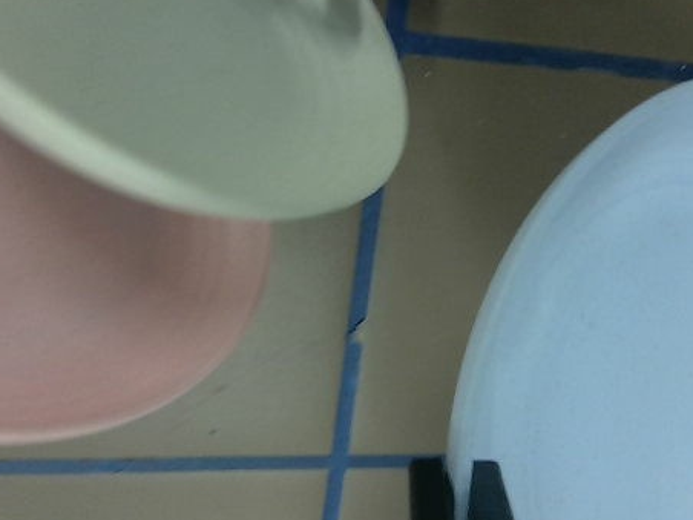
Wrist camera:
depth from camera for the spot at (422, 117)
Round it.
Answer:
About 35cm.
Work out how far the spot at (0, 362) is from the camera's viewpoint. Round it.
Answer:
About 23cm.
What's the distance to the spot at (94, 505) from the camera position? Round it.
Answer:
About 42cm.
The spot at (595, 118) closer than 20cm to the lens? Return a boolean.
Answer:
False
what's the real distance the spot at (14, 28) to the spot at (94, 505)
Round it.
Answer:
About 31cm.
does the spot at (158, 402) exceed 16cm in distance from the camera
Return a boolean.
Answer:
True
